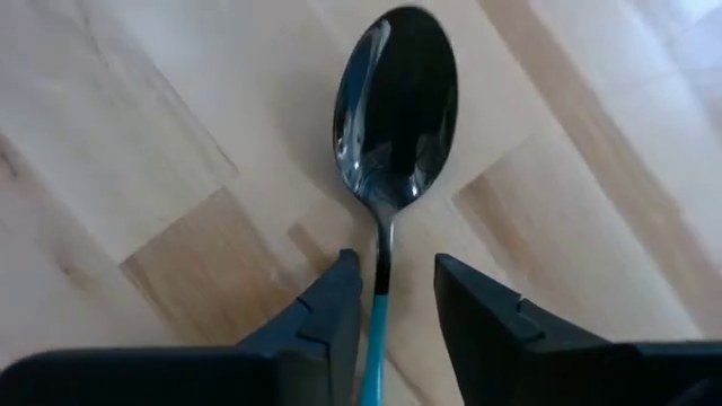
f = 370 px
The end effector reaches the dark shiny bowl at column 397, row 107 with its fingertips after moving 0.2 cm left, 4.6 cm up and 0.2 cm forward.
